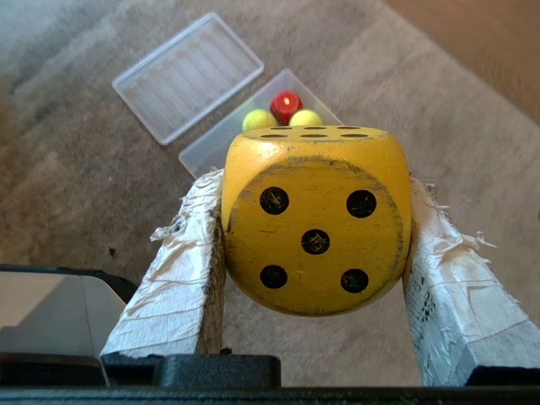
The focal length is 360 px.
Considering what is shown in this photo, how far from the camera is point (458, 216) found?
69.4 cm

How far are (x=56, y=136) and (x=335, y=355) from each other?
697 mm

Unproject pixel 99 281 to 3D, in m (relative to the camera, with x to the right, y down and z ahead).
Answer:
(-0.204, 0.095, 0.435)

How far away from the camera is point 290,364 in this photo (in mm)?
639

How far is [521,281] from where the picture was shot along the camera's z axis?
67.0 cm

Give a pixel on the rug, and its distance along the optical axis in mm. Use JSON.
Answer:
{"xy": [480, 168], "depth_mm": 717}

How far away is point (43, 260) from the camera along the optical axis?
2.275ft

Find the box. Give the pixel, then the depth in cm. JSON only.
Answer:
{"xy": [210, 149], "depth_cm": 73.3}

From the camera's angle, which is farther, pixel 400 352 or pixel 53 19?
pixel 53 19

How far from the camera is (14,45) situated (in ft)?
2.617

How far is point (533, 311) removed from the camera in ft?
2.155

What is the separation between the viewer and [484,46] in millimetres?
780

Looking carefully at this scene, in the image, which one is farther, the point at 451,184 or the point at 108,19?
the point at 108,19

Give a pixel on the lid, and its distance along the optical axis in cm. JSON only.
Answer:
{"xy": [188, 76], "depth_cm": 76.9}

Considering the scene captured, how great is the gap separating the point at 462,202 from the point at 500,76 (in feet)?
0.994

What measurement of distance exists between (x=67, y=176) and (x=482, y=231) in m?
0.824

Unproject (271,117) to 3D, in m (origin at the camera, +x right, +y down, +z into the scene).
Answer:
(0.003, -0.161, 0.692)

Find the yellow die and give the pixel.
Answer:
(316, 221)

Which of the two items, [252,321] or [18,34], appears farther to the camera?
[18,34]

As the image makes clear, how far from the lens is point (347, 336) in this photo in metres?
0.651

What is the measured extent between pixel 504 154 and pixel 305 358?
56.8 centimetres
